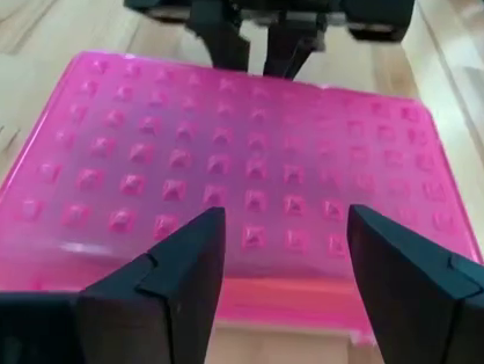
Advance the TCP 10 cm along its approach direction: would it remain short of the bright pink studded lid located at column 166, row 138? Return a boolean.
False
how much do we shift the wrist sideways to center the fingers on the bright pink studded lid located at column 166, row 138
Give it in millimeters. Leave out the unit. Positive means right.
-51
